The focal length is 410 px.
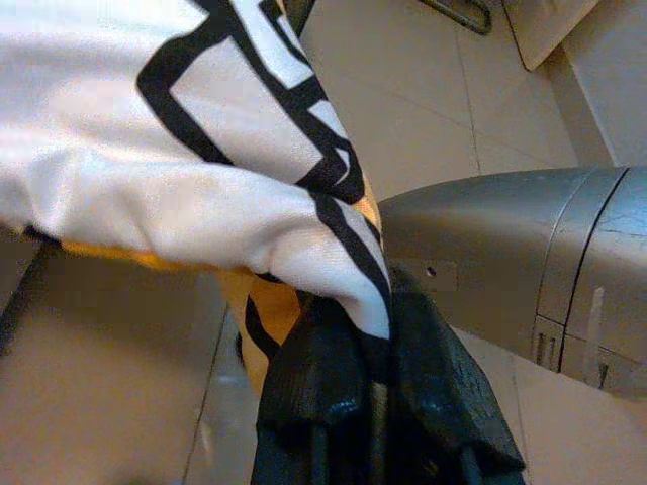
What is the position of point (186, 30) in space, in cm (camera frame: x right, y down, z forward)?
(-2.5, -3.8, 7.2)

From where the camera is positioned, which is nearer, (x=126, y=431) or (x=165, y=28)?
(x=165, y=28)

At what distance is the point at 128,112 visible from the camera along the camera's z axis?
6.9cm

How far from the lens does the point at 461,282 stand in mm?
204

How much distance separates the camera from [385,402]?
6.7cm

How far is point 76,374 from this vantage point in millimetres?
538

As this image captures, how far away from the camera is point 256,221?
0.07m

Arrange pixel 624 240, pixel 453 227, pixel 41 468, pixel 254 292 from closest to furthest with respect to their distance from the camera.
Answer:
pixel 254 292, pixel 624 240, pixel 453 227, pixel 41 468

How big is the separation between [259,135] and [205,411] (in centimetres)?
59.1

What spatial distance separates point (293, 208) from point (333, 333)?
0.02 meters

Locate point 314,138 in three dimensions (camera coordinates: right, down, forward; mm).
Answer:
(-2, -19, 76)

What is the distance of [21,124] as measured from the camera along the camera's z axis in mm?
71

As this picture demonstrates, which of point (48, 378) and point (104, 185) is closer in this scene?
point (104, 185)

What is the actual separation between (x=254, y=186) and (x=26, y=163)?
0.04 m

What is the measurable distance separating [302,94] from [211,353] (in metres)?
0.60

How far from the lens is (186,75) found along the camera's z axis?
0.07 metres

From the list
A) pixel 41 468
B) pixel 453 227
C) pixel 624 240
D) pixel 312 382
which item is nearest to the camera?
pixel 312 382

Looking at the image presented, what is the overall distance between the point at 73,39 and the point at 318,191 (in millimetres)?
49

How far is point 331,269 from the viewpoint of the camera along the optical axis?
6.6 cm

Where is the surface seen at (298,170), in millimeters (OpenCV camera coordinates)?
(-5, -13, 73)

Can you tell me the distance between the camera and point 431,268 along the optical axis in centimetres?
21.6

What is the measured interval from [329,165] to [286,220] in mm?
16

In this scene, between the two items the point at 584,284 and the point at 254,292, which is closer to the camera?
the point at 254,292
